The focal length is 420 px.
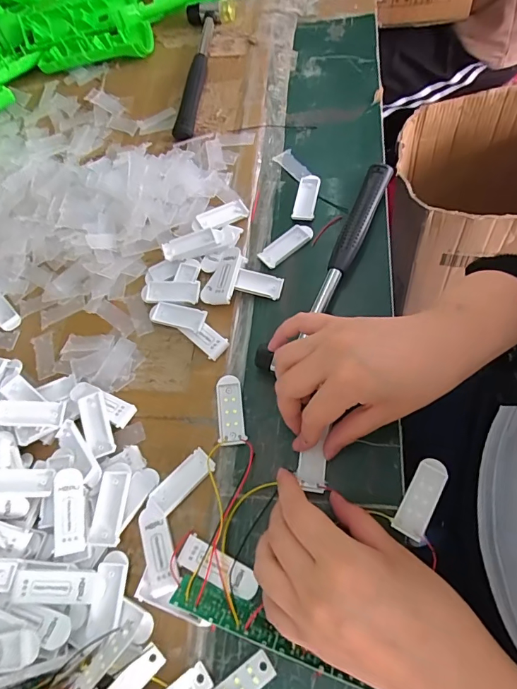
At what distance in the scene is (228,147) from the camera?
0.468 m

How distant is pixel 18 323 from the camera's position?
1.352ft

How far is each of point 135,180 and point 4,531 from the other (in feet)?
1.106

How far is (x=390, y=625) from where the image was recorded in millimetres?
206

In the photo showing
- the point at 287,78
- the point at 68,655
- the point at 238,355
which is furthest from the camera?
the point at 287,78

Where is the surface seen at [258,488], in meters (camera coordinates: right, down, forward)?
(0.000, 0.107, 0.309)

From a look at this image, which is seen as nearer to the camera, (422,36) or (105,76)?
(105,76)

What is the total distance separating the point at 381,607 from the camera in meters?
0.208

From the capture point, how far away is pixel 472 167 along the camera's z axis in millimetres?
913

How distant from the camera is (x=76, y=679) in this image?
249 millimetres

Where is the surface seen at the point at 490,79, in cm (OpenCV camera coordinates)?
(42.3, -48.3, 76.1)

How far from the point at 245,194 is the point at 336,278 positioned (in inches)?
5.81

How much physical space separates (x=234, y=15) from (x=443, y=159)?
0.549 m

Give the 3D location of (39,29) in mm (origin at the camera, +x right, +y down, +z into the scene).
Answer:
(-307, -441, 584)

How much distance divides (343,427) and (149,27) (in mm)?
598

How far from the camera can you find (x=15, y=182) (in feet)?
1.558

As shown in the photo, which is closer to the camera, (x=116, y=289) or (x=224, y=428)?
(x=224, y=428)

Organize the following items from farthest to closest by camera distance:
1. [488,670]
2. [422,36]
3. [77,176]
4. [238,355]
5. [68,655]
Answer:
1. [422,36]
2. [77,176]
3. [238,355]
4. [68,655]
5. [488,670]

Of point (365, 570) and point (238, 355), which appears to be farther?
point (238, 355)

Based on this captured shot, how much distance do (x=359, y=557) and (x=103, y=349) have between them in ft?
0.885

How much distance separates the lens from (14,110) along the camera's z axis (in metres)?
0.583

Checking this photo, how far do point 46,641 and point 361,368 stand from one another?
26.4 centimetres

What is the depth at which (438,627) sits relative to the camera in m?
0.204
